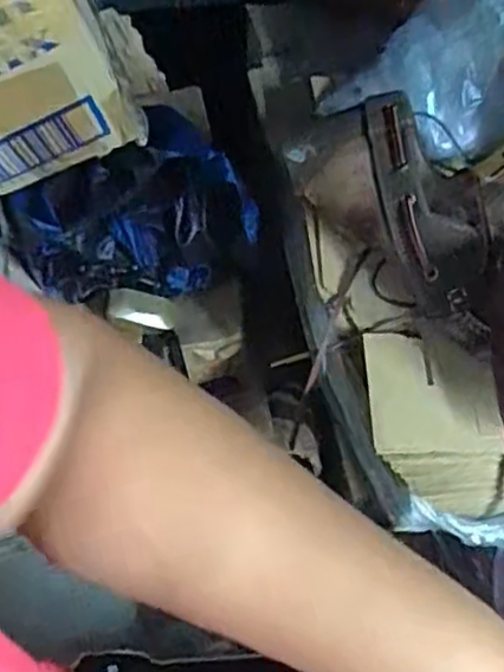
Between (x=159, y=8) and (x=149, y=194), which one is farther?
(x=159, y=8)

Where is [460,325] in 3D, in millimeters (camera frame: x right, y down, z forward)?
(126, -6, 451)

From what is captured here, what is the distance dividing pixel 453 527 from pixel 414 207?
0.189 meters

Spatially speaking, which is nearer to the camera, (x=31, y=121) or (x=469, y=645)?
(x=469, y=645)

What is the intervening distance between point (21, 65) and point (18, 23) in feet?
0.090

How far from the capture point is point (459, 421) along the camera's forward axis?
43.4cm

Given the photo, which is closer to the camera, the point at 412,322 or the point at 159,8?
the point at 412,322

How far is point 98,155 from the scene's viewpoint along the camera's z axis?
0.500m

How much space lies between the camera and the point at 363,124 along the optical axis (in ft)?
1.565

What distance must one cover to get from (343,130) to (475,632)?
1.077 feet

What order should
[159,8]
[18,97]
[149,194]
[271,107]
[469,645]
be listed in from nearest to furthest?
[469,645], [18,97], [149,194], [271,107], [159,8]

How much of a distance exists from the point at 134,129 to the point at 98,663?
1.055ft

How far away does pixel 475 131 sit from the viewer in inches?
20.83

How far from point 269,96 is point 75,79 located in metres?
0.269

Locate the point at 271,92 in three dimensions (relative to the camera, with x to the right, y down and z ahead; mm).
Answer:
(18, -211, 668)

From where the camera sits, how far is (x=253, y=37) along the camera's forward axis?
73.6 centimetres

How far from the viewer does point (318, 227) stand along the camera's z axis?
506mm

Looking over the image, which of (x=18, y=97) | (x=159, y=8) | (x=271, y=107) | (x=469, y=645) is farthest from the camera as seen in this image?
(x=159, y=8)

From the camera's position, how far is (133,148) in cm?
51.3

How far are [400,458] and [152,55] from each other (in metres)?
0.526

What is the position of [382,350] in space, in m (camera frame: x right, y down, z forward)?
(0.081, 0.009, 0.461)

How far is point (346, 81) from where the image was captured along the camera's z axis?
1.932 ft

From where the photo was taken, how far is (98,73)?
0.440 meters
